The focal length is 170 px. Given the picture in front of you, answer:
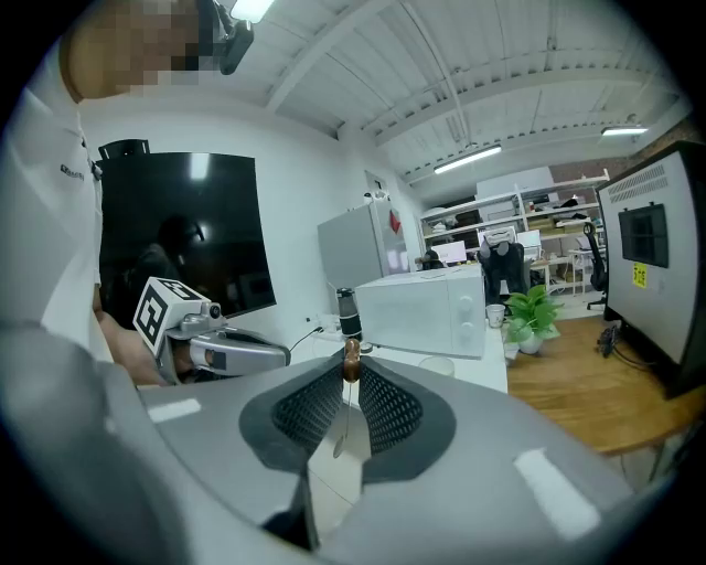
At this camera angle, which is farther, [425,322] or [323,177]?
[323,177]

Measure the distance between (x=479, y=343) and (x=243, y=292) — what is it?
2.743ft

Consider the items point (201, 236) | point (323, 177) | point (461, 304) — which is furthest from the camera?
point (323, 177)

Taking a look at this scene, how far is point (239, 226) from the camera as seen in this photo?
599mm

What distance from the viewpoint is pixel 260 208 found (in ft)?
3.403

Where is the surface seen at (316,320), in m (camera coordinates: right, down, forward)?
(-0.283, 0.320, 1.221)

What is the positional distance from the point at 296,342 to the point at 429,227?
333.9 centimetres

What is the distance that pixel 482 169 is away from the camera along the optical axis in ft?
8.507

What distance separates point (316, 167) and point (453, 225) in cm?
381.5

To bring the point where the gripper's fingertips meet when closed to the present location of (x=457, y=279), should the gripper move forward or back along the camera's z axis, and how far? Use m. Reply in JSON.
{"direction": "forward", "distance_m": 0.314}

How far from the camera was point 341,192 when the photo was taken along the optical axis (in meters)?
1.646

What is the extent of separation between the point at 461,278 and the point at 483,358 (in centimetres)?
26.1

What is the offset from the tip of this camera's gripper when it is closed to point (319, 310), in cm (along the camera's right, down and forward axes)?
(-27.1, 21.1, 122.1)

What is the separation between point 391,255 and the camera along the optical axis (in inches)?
43.75

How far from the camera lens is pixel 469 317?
41.0 cm

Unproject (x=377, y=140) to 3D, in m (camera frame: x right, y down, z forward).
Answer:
(0.352, -1.993, 2.003)

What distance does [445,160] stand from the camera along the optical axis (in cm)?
274.6

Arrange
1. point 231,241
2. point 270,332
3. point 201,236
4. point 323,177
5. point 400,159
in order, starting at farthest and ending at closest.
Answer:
1. point 400,159
2. point 323,177
3. point 270,332
4. point 231,241
5. point 201,236

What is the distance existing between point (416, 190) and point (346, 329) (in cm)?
408.2

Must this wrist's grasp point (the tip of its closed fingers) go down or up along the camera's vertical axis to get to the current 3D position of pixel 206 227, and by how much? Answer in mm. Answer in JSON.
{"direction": "up", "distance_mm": 245}

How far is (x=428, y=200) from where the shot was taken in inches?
152.26

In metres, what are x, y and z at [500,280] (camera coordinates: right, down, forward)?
(1.585, 0.029, 1.461)

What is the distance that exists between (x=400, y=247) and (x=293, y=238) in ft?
2.727

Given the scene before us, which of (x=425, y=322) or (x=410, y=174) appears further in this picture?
(x=410, y=174)

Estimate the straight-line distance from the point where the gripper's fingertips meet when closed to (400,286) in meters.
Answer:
0.468

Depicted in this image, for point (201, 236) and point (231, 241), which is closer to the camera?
point (201, 236)

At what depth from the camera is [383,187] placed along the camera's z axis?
1974mm
